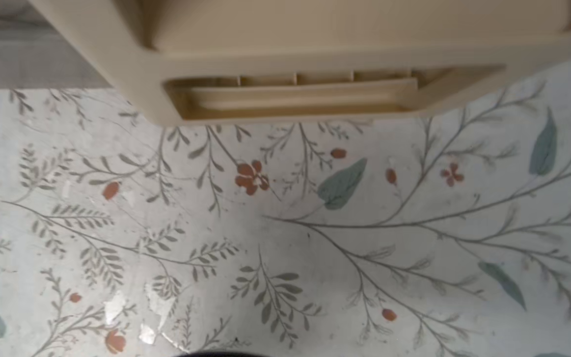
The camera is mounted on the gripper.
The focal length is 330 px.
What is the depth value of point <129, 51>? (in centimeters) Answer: Its depth is about 8.1cm.
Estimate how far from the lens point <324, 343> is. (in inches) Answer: It's about 7.3in away.
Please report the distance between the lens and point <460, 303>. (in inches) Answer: The depth is 7.8in.
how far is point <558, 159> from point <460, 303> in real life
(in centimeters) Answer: I'd say 9.1cm.
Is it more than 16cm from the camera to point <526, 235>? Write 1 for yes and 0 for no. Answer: 1
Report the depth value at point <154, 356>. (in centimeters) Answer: I'd say 16.8cm.
